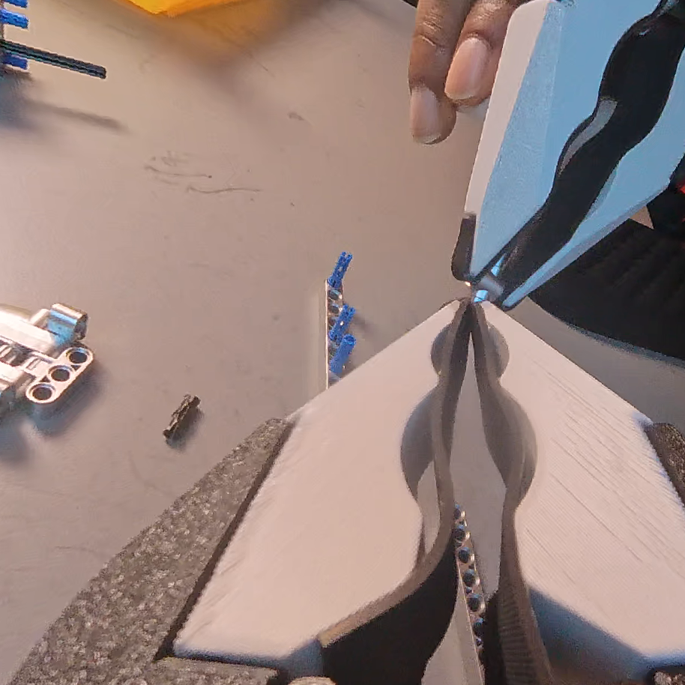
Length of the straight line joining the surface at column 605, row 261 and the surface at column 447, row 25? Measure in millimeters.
Roughly 236 millimeters.
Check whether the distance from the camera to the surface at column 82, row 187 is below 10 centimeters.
No.
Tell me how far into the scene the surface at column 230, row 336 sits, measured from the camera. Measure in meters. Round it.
0.24 meters.
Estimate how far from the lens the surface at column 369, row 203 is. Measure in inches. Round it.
Its depth is about 13 inches.
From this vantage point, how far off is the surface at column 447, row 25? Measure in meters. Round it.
0.16 meters from the camera.
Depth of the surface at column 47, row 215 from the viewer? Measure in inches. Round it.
Around 10 inches.
